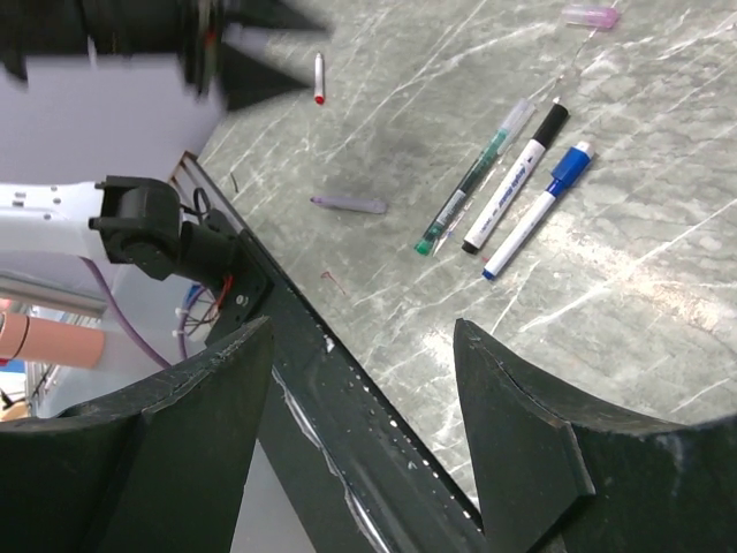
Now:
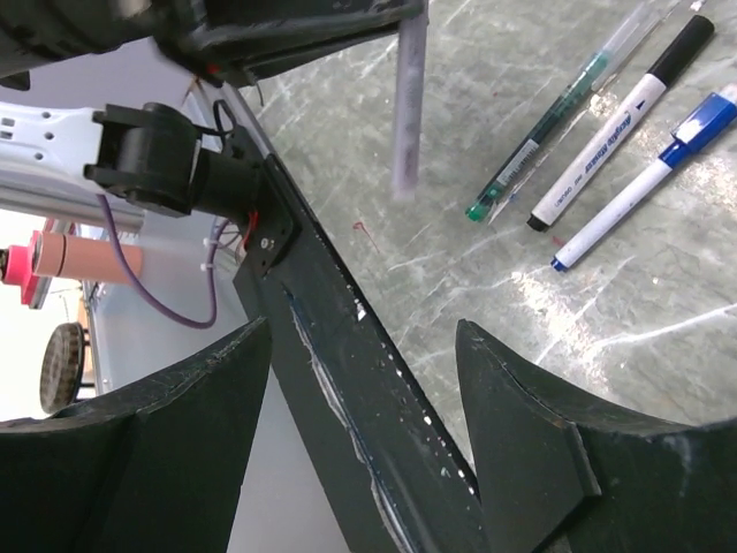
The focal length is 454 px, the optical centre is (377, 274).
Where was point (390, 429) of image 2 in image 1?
[361, 440]
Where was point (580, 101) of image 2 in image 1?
[491, 162]
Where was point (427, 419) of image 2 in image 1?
[393, 423]
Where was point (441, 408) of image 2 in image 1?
[404, 410]
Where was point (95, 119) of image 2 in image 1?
[97, 187]
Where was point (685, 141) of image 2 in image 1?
[560, 178]
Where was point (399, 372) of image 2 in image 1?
[366, 388]
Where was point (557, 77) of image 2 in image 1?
[474, 149]
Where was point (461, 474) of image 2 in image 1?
[425, 462]
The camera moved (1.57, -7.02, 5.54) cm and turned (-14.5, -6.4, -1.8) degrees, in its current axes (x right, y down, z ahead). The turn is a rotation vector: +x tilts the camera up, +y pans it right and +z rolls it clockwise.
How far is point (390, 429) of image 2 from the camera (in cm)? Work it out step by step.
Same point in image 1: (361, 440)
Lens distortion: small
Corrected for the turn = (361, 440) rotated by (14.5, 6.4, 1.8) degrees = (408, 319)
Shift in y = 319 − 429 = -110 px
Pixels from centre = 319 − 274 = 45 px
Depth = (focal length × move down − pixels from centre × move ahead) ÷ shift = (454 × (-7.02) − 45 × 5.54) ÷ (-110) = (-3187.08 − 249.3) ÷ (-110) = -3436.38 ÷ (-110) = 31.2 cm
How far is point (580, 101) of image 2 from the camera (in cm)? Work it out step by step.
Same point in image 1: (491, 162)
Lens distortion: small
Corrected for the turn = (491, 162) rotated by (14.5, 6.4, 1.8) degrees = (568, 27)
Shift in y = 27 − 101 = -74 px
Pixels from centre = 27 − 274 = -247 px
Depth = (focal length × move down − pixels from centre × move ahead) ÷ shift = (454 × (-7.02) − (-247) × 5.54) ÷ (-74) = (-3187.08 − (-1368.38)) ÷ (-74) = -1818.7 ÷ (-74) = 24.6 cm
